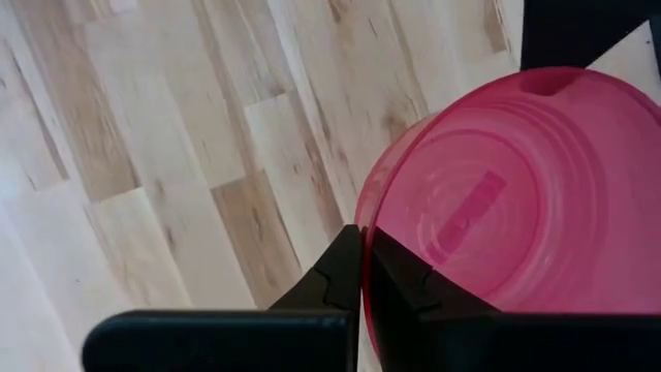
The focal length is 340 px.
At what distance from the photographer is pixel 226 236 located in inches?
10.18

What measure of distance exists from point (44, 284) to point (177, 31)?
209 mm

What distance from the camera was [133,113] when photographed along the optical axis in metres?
0.242

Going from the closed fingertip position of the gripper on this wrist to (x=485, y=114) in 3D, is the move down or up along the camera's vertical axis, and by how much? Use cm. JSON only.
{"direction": "up", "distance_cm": 4.9}

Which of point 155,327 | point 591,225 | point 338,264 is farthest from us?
point 591,225

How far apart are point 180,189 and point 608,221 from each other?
25.5 cm

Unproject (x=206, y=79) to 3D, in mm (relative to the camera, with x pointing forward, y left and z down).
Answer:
(248, 95, -82)

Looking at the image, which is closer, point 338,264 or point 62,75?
point 338,264

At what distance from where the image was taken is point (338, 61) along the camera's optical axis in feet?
0.854

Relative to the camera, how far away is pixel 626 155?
121mm

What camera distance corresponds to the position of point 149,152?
0.246 metres

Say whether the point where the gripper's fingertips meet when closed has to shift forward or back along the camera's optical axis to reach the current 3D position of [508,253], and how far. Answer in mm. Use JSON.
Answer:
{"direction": "forward", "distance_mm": 39}

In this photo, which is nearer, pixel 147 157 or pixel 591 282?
pixel 591 282

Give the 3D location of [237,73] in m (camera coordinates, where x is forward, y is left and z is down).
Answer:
(0.250, 0.072, -0.087)

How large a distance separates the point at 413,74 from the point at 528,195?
0.158m

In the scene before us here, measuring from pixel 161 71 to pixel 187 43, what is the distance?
1.10 inches

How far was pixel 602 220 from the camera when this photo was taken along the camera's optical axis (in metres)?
0.133

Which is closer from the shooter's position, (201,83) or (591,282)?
(591,282)

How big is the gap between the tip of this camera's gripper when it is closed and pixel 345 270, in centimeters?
3.6

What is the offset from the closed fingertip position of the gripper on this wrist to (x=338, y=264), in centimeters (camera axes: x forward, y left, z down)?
(-3.2, 0.9, -0.2)

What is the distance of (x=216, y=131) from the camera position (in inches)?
9.90

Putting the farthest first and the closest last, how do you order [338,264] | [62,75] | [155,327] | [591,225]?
1. [62,75]
2. [591,225]
3. [338,264]
4. [155,327]

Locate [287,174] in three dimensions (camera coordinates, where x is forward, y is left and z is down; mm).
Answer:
(261, 35, -12)

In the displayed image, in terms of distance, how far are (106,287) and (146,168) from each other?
3.72 inches

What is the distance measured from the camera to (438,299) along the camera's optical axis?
62 mm

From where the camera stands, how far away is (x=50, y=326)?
24.5cm

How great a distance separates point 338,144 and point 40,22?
0.737 ft
